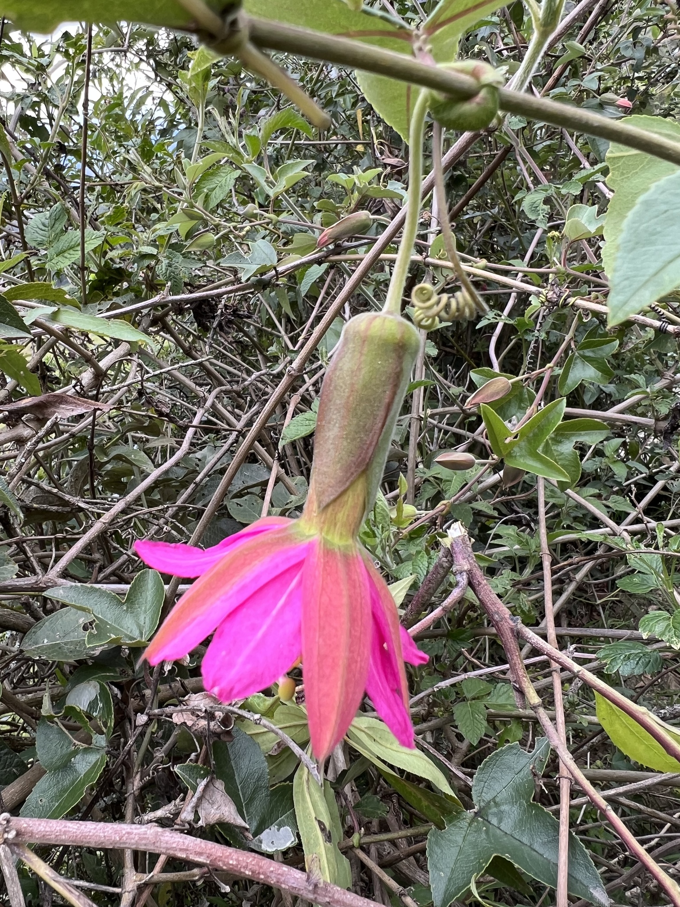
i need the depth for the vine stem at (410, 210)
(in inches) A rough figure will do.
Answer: 9in
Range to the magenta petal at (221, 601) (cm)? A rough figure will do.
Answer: 24cm
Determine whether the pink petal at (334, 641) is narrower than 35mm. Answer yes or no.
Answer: Yes
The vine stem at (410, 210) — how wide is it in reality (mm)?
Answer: 3mm
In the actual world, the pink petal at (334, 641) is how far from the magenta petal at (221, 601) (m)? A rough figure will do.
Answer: 0.04m
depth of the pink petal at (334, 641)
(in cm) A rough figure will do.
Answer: 23cm
